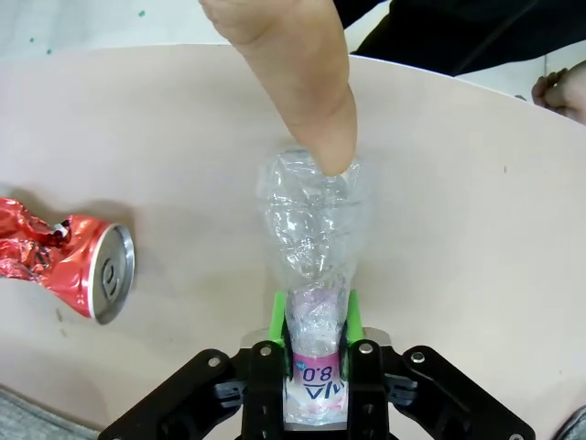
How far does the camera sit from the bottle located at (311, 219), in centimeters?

14.7 centimeters

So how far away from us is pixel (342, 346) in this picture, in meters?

0.124 meters

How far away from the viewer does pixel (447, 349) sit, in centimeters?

19.5 centimeters

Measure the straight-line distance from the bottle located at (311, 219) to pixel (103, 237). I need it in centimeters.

9.8 centimeters

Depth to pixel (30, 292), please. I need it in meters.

0.177 meters

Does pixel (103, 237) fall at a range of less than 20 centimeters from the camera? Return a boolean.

true

